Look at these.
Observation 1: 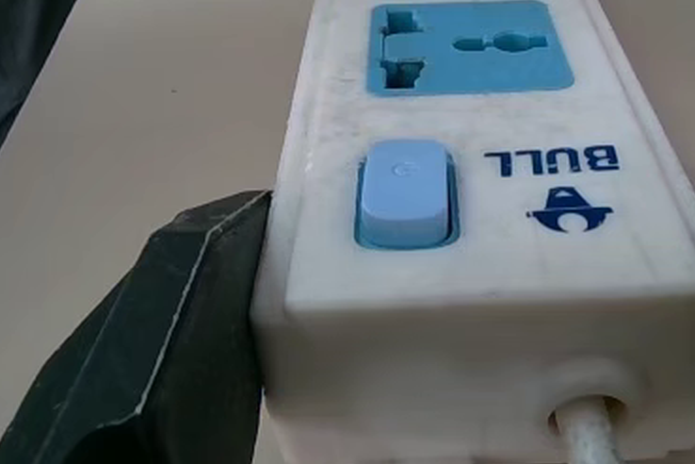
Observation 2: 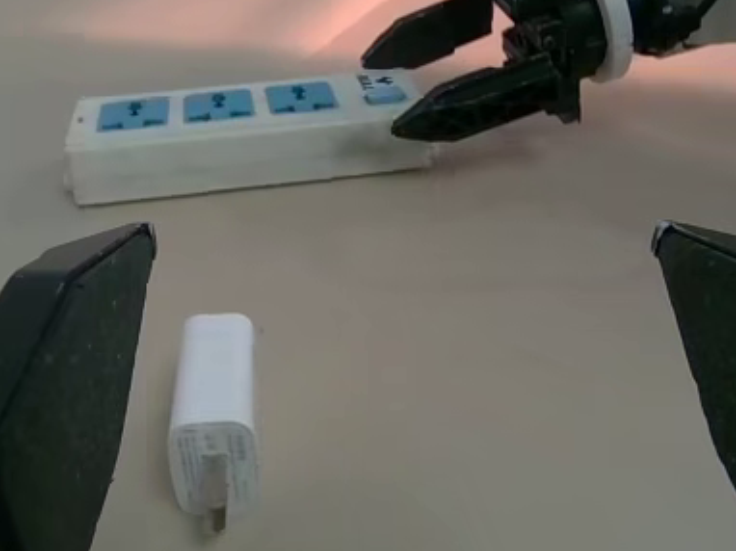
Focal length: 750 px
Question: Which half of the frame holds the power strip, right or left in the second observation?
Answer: left

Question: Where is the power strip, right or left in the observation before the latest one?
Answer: right

